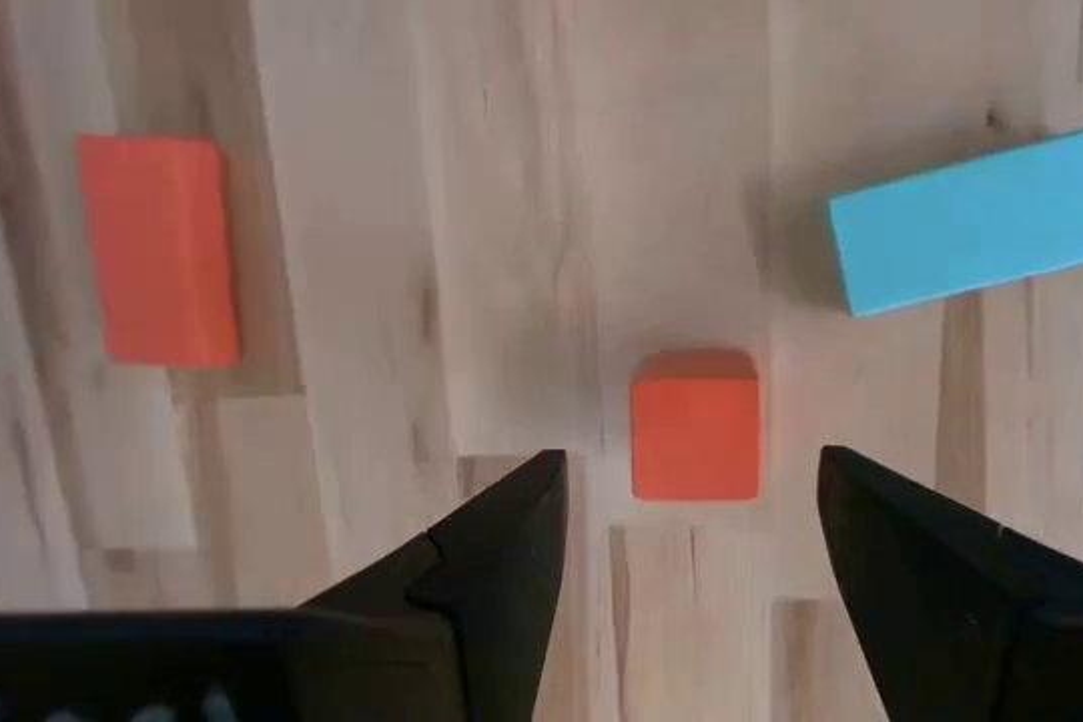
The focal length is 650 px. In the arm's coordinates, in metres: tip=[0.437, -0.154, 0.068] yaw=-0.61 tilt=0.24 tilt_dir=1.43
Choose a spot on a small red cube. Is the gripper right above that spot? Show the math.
Small red cube: pixel (692, 426)
Going straight down, the gripper lands at: (707, 417)
Gap right in the picture ~ -0.003 m
Gap up in the picture ~ -0.002 m
Picture right, in the arm's axes = (cos(yaw), sin(yaw)) = (cos(-0.61), sin(-0.61)) = (0.820, -0.573)
Picture up, in the arm's axes = (-sin(yaw), cos(yaw)) = (0.573, 0.820)
Move = gap right * picture right + gap up * picture up = -0.003 * (0.820, -0.573) + (-0.002) * (0.573, 0.820) = (-0.004, 0.000) m
New position = tip + move = (0.437, -0.154) + (-0.004, 0.000) = (0.433, -0.154) m
Distance to move = sqrt((-0.004)**2 + 0.000**2) = 0.004 m
Lined up (within 0.02 m)? 0.004 < 0.02, so yes
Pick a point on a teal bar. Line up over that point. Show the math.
Teal bar: pixel (971, 195)
Going straight down, the gripper lands at: (707, 417)
Gap right in the picture ~ 0.060 m
Gap up in the picture ~ 0.050 m
Picture right, in the arm's axes = (cos(yaw), sin(yaw)) = (cos(-0.61), sin(-0.61)) = (0.820, -0.573)
Picture up, in the arm's axes = (-sin(yaw), cos(yaw)) = (0.573, 0.820)
Move = gap right * picture right + gap up * picture up = 0.060 * (0.820, -0.573) + 0.050 * (0.573, 0.820) = (0.078, 0.007) m
New position = tip + move = (0.437, -0.154) + (0.078, 0.007) = (0.515, -0.147) m
Distance to move = sqrt(0.078**2 + 0.007**2) = 0.078 m
Lined up to begin with (within 0.02 m)? 0.078 >= 0.02, so no
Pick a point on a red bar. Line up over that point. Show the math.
Red bar: pixel (159, 245)
Going straight down, the gripper lands at: (707, 417)
Gap right in the picture ~ -0.145 m
Gap up in the picture ~ 0.040 m
Picture right, in the arm's axes = (cos(yaw), sin(yaw)) = (cos(-0.61), sin(-0.61)) = (0.820, -0.573)
Picture up, in the arm's axes = (-sin(yaw), cos(yaw)) = (0.573, 0.820)
Move = gap right * picture right + gap up * picture up = -0.145 * (0.820, -0.573) + 0.040 * (0.573, 0.820) = (-0.096, 0.116) m
New position = tip + move = (0.437, -0.154) + (-0.096, 0.116) = (0.341, -0.038) m
Distance to move = sqrt((-0.096)**2 + 0.116**2) = 0.151 m
Lined up to begin with (within 0.02 m)? 0.151 >= 0.02, so no
